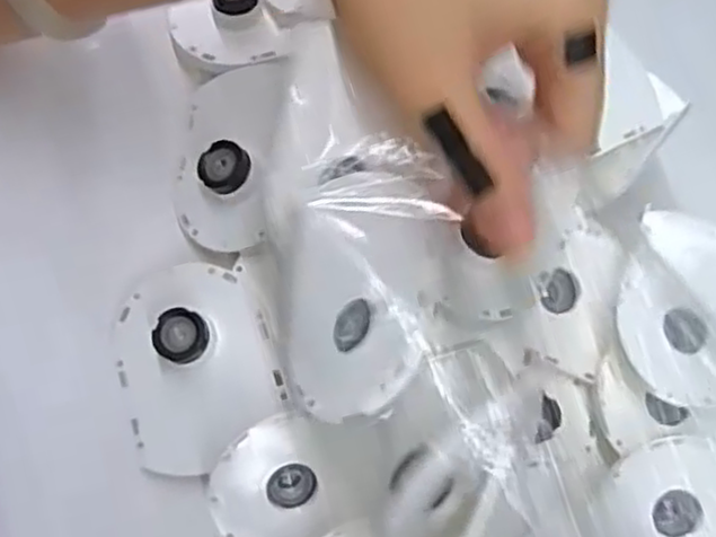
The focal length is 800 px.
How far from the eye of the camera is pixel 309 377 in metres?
0.243

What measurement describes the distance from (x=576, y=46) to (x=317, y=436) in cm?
15.1

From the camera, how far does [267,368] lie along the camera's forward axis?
0.289 metres

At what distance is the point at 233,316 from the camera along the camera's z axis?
295 mm

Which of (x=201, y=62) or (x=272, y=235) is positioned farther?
(x=201, y=62)

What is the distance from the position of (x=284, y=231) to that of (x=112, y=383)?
11.0cm

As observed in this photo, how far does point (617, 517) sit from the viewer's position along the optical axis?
0.298 metres

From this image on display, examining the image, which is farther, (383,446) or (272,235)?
(383,446)

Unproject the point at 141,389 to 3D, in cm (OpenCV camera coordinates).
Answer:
(-7.9, 4.4, 29.1)

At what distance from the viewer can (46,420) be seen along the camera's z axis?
29.0cm

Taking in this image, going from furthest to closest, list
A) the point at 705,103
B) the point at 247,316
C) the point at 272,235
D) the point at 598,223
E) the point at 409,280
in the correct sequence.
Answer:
the point at 705,103
the point at 598,223
the point at 247,316
the point at 409,280
the point at 272,235

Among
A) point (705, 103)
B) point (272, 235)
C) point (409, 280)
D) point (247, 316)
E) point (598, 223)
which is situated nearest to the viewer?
point (272, 235)

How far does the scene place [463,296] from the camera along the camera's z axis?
0.915ft

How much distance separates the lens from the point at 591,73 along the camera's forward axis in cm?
21.0

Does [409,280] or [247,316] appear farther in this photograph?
[247,316]

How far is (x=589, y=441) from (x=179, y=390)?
0.157 metres

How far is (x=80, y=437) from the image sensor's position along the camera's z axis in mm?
289

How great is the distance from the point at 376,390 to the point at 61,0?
161 mm

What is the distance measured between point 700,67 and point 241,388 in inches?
10.24

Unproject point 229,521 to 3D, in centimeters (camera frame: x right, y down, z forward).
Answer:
(-4.5, 8.8, 27.6)

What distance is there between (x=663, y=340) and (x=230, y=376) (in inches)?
6.38

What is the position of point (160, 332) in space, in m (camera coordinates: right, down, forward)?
(-0.070, 0.023, 0.280)

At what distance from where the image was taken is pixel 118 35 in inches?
13.28
